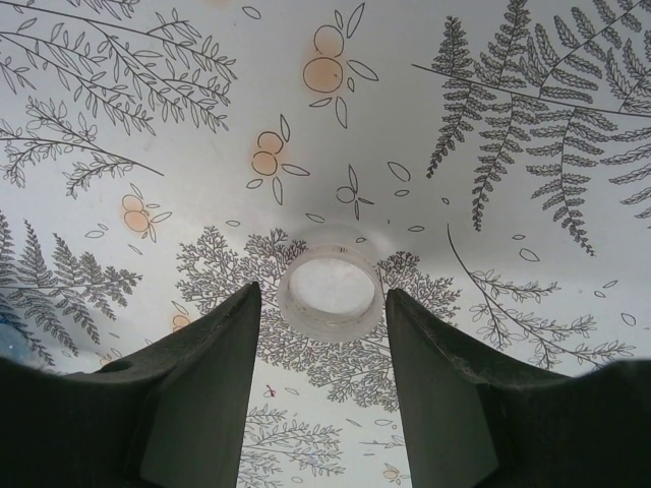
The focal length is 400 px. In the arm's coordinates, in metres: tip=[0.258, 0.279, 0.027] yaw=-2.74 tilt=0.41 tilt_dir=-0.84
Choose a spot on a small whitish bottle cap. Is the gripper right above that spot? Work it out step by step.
Small whitish bottle cap: at (330, 288)
Spot straight below the gripper: (329, 271)
Error right in the image ≈ 0.001 m
Error up in the image ≈ -0.008 m
Image right, in the arm's axes = (cos(yaw), sin(yaw)) = (cos(-2.74), sin(-2.74)) = (-0.920, -0.391)
Image up, in the arm's axes = (-sin(yaw), cos(yaw)) = (0.391, -0.920)
Move = error right × image right + error up × image up = 0.001 × (-0.920, -0.391) + (-0.008) × (0.391, -0.920) = (-0.004, 0.007) m
New position = tip + move = (0.258, 0.279) + (-0.004, 0.007) = (0.254, 0.286) m
Length of the move = √((-0.004)² + 0.007²) = 0.008 m
Lined up (within 0.02 m)? 0.008 < 0.02, so yes
